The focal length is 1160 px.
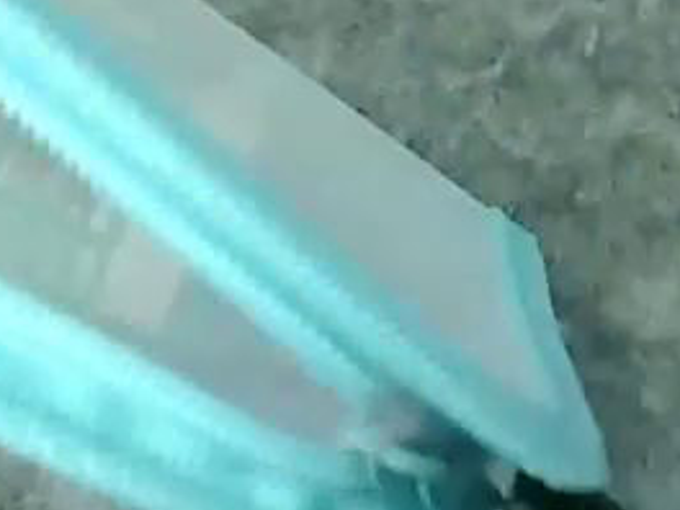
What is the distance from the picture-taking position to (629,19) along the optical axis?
8.27 inches

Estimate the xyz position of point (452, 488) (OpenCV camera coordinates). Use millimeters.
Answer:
(12, 24, 118)

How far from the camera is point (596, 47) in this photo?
0.210 meters

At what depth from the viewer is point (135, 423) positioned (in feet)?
0.356

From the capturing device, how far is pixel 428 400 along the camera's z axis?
0.114 m

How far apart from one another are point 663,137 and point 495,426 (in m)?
0.111

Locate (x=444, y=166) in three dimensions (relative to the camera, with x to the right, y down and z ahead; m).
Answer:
(0.018, -0.016, 0.208)

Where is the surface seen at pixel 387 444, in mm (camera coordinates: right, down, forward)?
(5, 19, 114)

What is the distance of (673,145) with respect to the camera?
20.9 cm

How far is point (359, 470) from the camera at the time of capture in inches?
4.45

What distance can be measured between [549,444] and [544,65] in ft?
0.342

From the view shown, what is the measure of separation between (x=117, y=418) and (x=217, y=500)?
1.2cm

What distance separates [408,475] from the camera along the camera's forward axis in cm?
11.4

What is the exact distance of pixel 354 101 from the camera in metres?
0.208

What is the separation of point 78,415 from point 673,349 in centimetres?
13.1

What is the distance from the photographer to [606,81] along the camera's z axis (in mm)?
209
